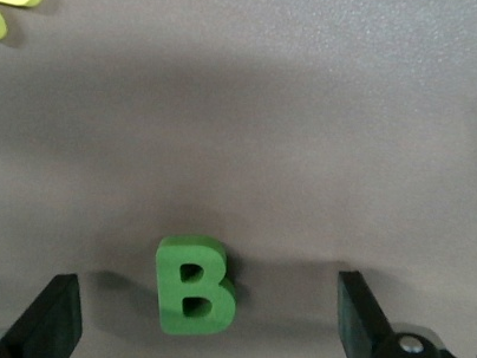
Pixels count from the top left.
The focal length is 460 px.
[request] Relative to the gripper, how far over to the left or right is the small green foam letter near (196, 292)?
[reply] Left by 0.3cm.
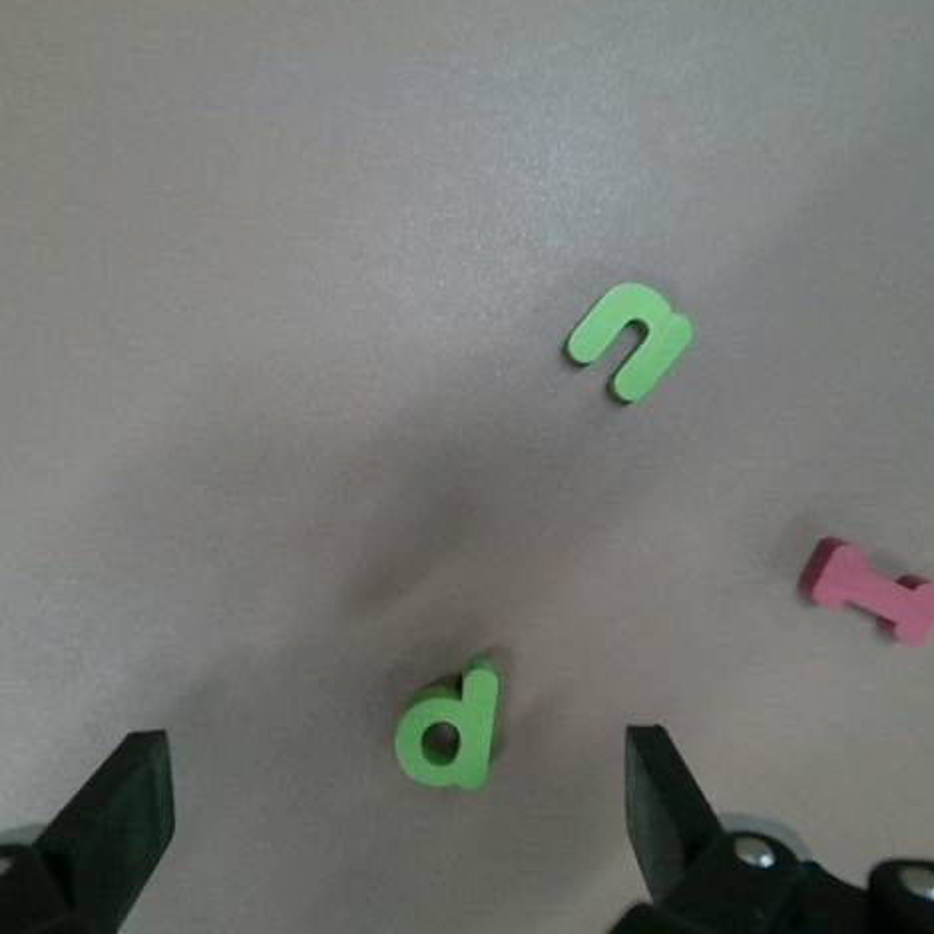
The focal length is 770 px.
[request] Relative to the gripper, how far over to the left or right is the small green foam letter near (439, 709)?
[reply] Right by 0.8cm.
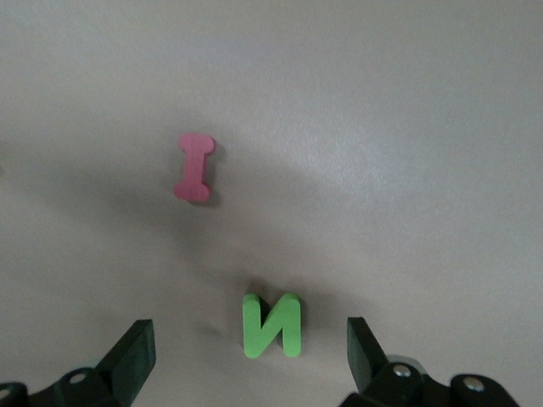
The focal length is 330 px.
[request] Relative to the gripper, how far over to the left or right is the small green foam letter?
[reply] Right by 1.6cm.
